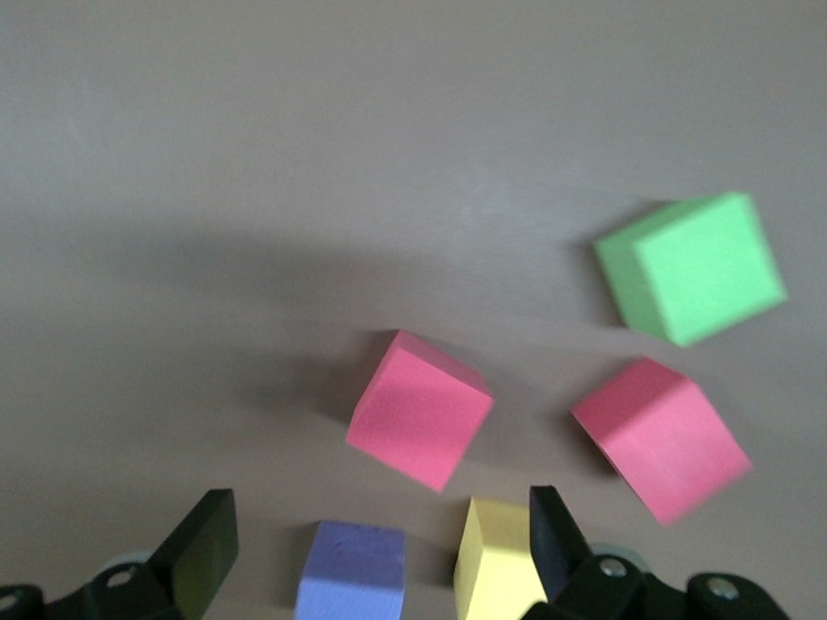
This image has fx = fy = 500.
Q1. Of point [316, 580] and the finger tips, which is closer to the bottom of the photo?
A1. point [316, 580]

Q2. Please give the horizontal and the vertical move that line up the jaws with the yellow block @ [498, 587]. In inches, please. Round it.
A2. 2 inches to the right / 4 inches down

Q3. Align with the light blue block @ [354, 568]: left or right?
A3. left

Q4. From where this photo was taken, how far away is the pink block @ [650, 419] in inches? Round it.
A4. ~10 inches

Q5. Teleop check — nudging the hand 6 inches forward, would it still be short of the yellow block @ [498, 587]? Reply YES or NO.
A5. NO

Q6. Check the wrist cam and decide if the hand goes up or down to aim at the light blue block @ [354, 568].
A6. down

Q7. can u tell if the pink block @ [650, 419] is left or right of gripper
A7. right

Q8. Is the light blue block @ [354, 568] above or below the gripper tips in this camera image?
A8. below

